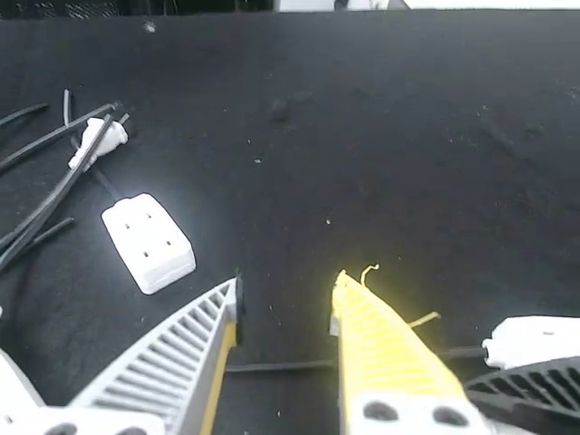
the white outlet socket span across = 3.2 cm
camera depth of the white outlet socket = 20.2 cm
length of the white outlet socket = 5.4 cm
